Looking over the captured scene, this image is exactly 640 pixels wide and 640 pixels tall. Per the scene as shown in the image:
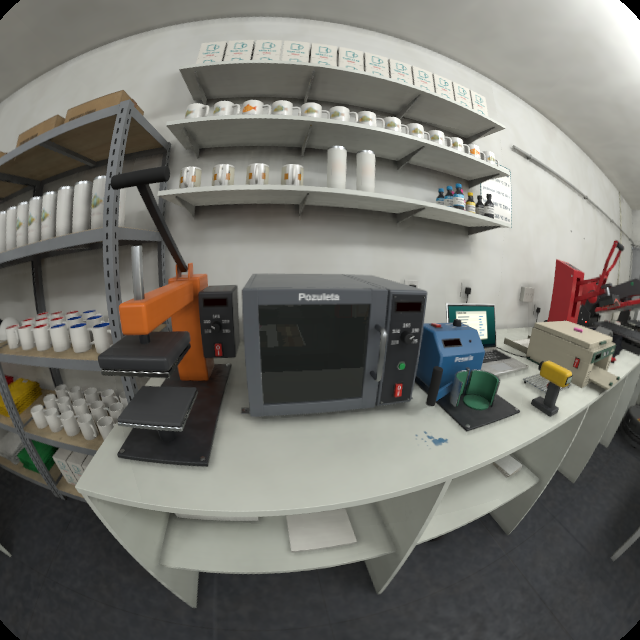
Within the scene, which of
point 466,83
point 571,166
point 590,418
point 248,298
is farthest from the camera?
point 571,166

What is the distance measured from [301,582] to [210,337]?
1.094 metres

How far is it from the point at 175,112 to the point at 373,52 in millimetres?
1108

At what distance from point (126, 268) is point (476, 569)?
7.174 ft

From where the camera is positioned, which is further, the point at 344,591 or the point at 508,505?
the point at 508,505

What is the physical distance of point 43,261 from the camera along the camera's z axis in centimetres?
86.0

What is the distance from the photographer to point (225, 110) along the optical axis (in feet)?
2.378

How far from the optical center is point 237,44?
650mm

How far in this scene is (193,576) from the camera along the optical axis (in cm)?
63.0

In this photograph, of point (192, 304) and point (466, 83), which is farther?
point (466, 83)

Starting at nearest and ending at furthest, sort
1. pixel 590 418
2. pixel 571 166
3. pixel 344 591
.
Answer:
pixel 344 591
pixel 590 418
pixel 571 166

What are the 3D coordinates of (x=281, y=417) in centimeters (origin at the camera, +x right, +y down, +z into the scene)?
(-9.9, 25.0, 64.3)

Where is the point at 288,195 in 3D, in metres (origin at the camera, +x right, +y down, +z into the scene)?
(-0.117, -0.464, 0.907)

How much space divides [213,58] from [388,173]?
0.992 metres

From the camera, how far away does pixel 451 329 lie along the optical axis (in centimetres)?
79.2

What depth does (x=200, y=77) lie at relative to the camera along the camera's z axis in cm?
67.8

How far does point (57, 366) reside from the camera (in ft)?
2.045

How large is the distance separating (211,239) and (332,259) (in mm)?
556

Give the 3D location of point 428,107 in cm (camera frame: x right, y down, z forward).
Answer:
(52.2, -102.3, 90.8)

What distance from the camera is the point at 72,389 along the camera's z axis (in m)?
0.967

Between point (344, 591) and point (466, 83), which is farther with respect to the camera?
point (466, 83)

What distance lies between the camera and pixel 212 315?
704mm

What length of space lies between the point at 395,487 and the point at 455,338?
519mm
